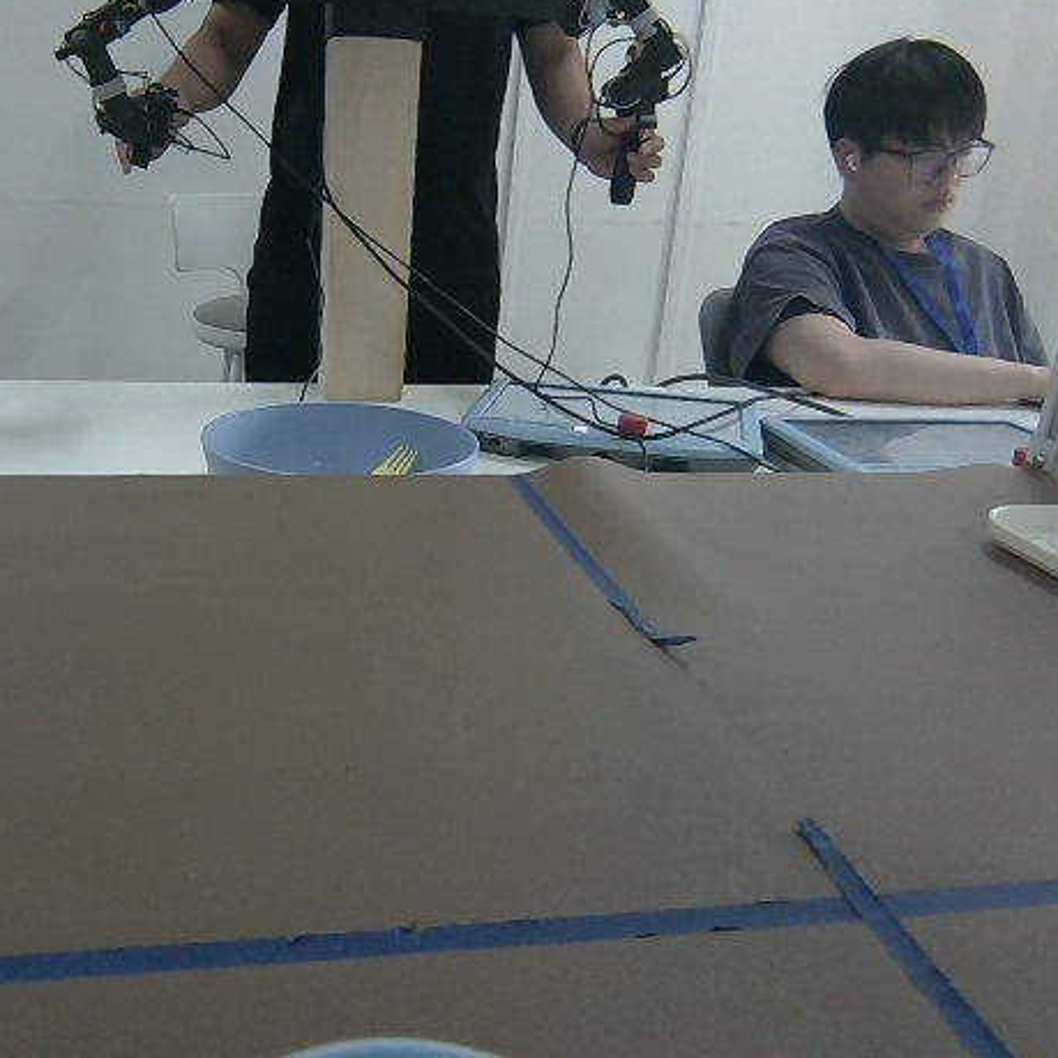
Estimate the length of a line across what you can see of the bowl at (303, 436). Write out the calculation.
Real span ≈ 19.7 cm
Opposite edges: (201, 437), (473, 437)
Span in pixels = 473 - 201 = 272 px
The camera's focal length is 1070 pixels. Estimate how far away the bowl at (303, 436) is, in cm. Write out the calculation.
Distance from the camera = focal length * real span / span in pixels = 1070 * 19.7 / 272 = 77.5 cm
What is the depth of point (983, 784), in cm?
37.3
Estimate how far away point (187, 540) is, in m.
0.550
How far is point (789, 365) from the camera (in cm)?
141.1
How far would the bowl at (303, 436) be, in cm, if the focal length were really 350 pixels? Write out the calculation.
Distance from the camera = focal length * real span / span in pixels = 350 * 19.7 / 272 = 25.3 cm
